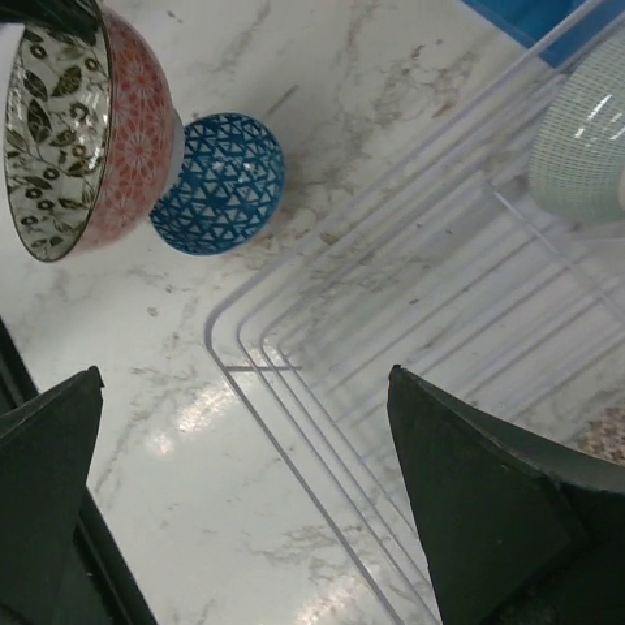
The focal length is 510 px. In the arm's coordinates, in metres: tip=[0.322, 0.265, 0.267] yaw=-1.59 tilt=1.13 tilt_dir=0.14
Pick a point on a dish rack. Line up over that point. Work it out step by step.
Dish rack: pixel (526, 311)
Going straight down, the gripper lands at: (355, 416)
Offset right in the picture ≈ 0.124 m
Offset up in the picture ≈ 0.069 m
Picture right, in the arm's axes = (cos(yaw), sin(yaw)) = (cos(-1.59), sin(-1.59)) = (-0.019, -1.000)
Picture up, in the arm's axes = (-sin(yaw), cos(yaw)) = (1.000, -0.019)
Move = offset right × picture right + offset up × picture up = 0.124 × (-0.019, -1.000) + 0.069 × (1.000, -0.019) = (0.067, -0.125) m
Target = tip + move = (0.322, 0.265) + (0.067, -0.125) = (0.389, 0.140) m
Length of the move = √(0.067² + (-0.125)²) = 0.142 m
Already lined up (within 0.02 m)? 0.142 ≥ 0.02, so no
